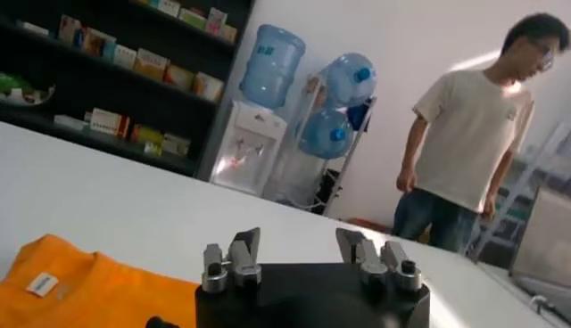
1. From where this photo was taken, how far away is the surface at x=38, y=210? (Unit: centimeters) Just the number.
33.6
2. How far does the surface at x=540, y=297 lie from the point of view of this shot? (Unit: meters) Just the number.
0.706
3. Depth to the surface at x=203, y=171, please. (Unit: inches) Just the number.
64.1
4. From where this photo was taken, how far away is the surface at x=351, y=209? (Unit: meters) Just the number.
2.256
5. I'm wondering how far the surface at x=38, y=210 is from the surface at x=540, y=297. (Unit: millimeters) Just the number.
1010
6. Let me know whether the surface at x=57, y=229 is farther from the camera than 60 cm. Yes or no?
No.
